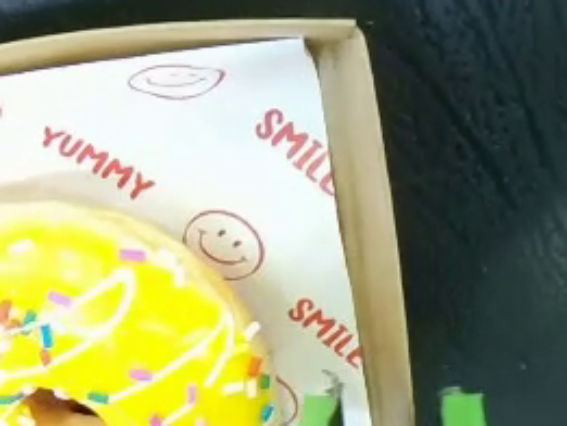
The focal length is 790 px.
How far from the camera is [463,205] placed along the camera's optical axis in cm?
16.2

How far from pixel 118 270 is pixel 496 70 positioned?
8.1 centimetres

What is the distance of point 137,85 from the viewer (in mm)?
136

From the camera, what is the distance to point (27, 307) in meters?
0.142

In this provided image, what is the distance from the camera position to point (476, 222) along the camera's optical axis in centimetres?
16.3

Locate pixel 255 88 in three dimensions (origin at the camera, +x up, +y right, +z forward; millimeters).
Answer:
(21, -5, 134)

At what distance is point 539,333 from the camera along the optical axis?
0.571 ft

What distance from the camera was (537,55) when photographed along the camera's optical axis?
145 millimetres

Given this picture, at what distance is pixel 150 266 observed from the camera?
138 mm

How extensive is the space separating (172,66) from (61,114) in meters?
0.023

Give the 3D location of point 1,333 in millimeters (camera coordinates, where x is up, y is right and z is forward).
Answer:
(-23, -55, 144)

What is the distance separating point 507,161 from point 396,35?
0.035 m

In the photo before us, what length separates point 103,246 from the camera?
13.8cm

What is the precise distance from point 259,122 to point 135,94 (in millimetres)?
23

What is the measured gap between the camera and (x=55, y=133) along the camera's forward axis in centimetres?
14.0

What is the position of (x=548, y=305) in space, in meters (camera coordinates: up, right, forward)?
(-0.021, 0.060, 0.170)
